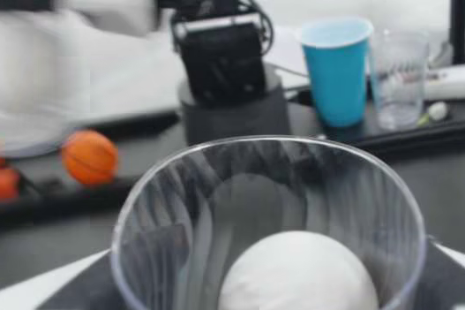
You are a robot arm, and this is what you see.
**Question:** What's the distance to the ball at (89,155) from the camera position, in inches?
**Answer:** 25 in

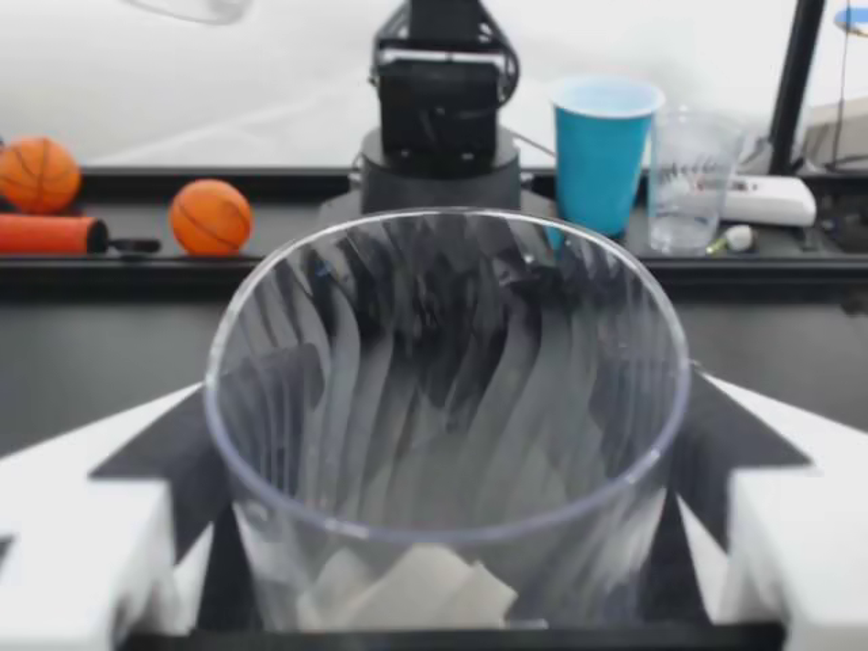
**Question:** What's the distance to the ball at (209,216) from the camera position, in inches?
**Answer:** 26 in

